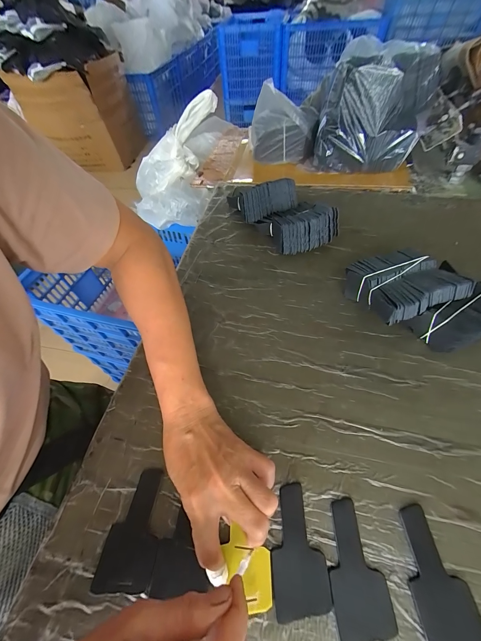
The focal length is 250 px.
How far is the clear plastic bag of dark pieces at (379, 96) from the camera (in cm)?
52.8
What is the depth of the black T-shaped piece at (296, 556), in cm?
22.5
